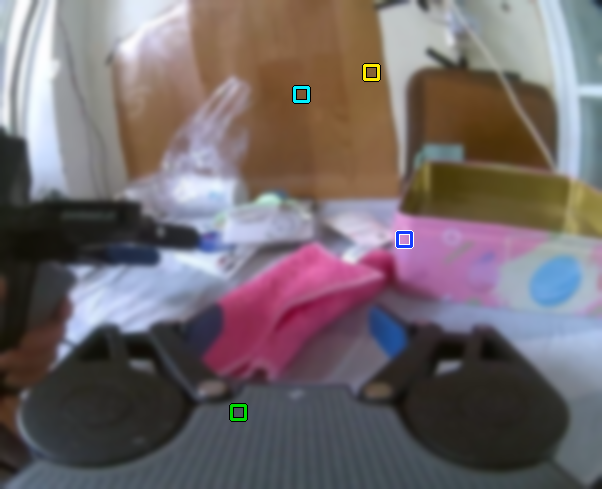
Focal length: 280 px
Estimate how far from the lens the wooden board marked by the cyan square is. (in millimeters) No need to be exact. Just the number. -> 525
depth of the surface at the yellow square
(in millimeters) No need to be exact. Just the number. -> 471
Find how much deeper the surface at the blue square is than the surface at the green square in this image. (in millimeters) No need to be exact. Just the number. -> 156
